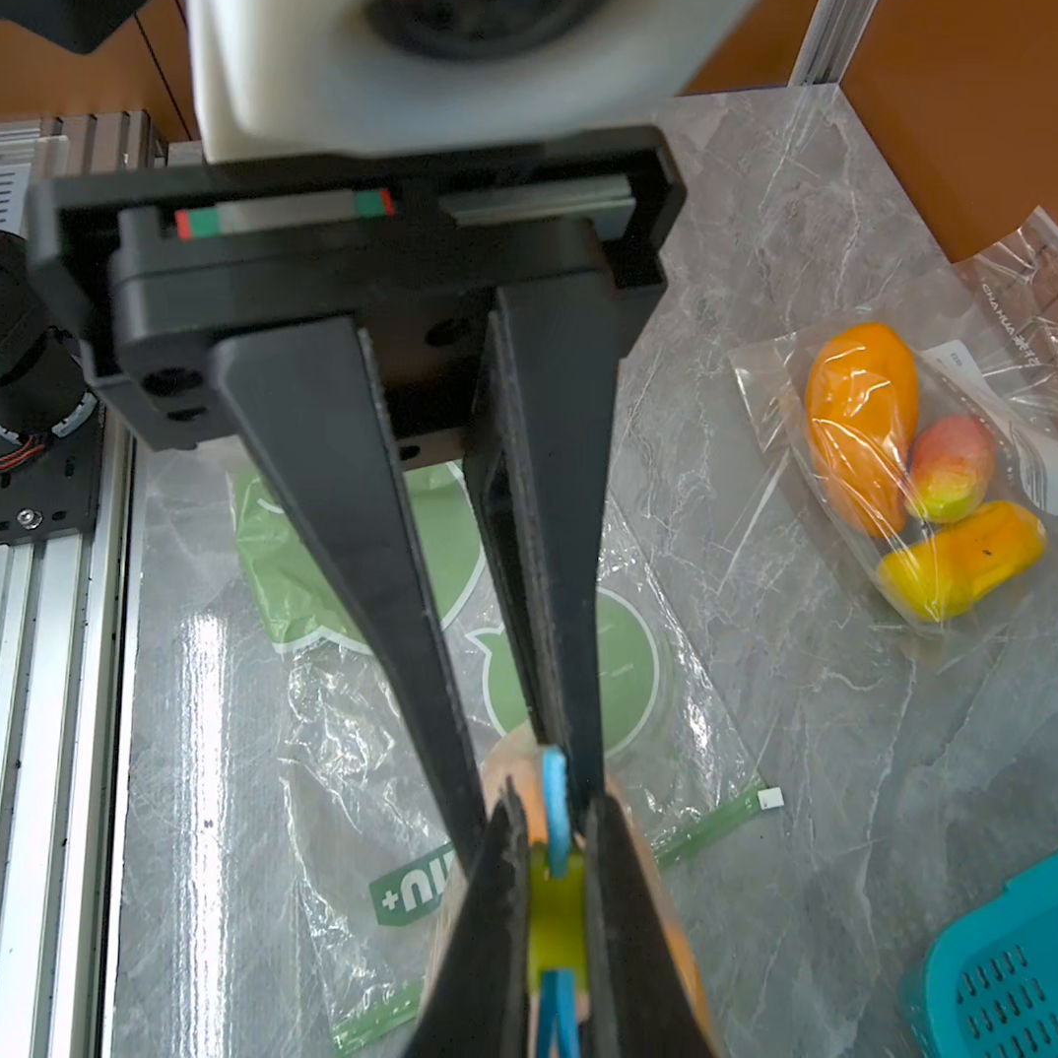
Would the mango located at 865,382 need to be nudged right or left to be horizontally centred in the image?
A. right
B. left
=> B
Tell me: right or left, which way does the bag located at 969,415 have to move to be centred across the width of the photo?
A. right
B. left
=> B
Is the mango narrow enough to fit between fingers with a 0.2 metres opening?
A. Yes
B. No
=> A
